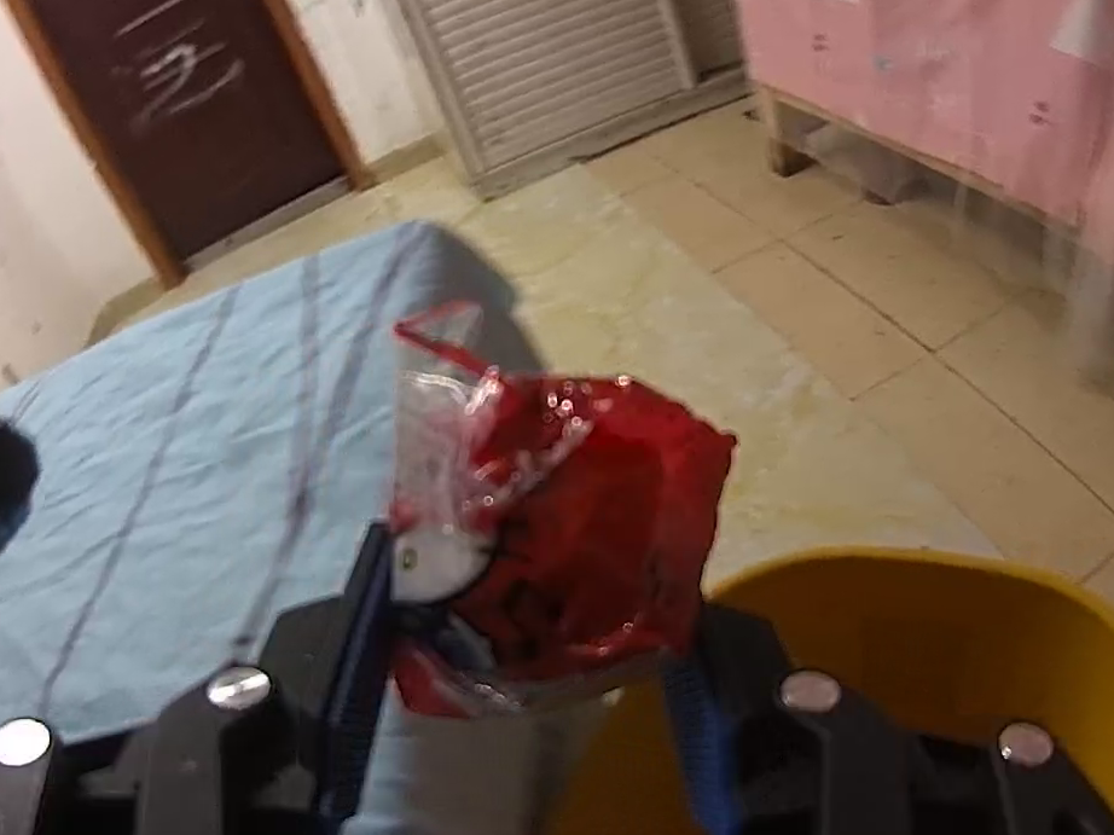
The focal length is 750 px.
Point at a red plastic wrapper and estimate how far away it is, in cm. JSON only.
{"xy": [552, 516], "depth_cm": 8.4}
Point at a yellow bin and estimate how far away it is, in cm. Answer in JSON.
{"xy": [962, 647], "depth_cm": 26.0}
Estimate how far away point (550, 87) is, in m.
2.067
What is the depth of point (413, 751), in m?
0.157
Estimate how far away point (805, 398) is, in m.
1.200
